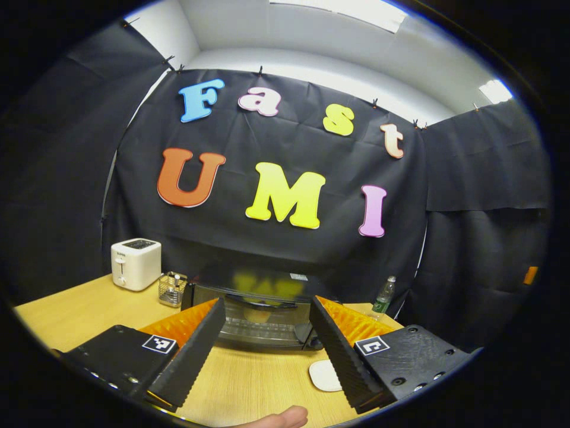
### Is the white toaster @ <135, 263> set back farther from the camera than the point at <230, 232>? Write 1 for yes and 0 for no.
0

### Measure the straight-line distance from the point at <339, 87> to the white toaster @ <135, 263>. Give it in cm.
The distance is about 148.5 centimetres.

### What's the range from the camera to the point at <400, 170>? Give it in cm.
About 86.9 centimetres from the camera.

